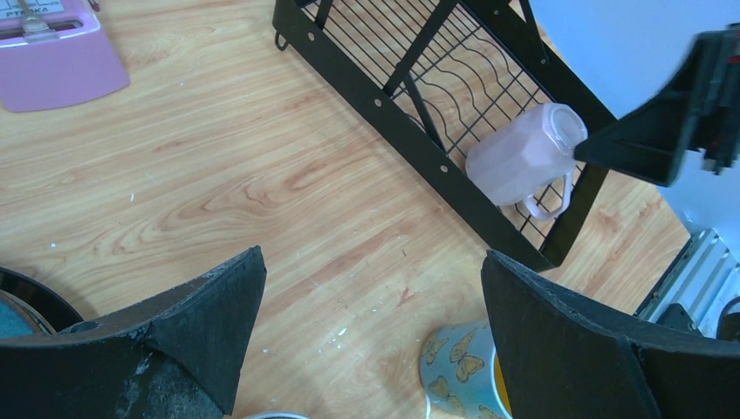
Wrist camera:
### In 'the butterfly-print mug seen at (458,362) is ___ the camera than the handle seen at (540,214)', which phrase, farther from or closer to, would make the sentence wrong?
Farther from

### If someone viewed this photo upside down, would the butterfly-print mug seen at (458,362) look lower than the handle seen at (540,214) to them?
No

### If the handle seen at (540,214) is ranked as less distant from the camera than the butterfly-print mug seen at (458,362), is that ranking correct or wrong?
Wrong

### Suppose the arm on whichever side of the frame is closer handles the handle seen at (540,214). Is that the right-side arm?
Yes

